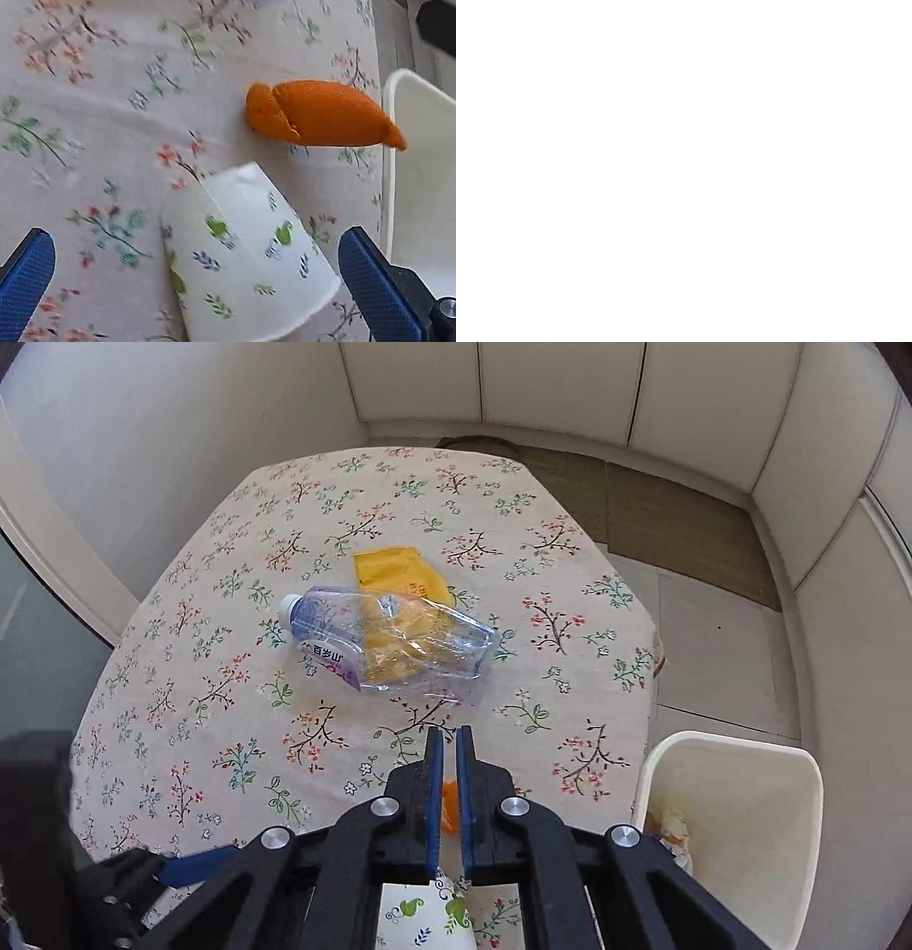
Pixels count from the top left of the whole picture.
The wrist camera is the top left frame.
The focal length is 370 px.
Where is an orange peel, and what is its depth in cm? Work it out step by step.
Location: (321, 120)
Edge pixels: (324, 147), (327, 81)
Apparent size = √((327 − 324)² + (147 − 81)²) = 66 px
True size ≈ 3.6 cm
Distance from the camera = focal length × true size ÷ apparent size = 370 × 3.6 ÷ 66 = 20.2 cm
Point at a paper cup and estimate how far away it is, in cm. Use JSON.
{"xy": [243, 271], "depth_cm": 15.3}
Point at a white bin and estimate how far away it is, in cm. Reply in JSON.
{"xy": [434, 185], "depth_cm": 41.1}
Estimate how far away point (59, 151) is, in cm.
16.3
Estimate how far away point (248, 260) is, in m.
0.155
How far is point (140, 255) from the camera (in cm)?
17.0
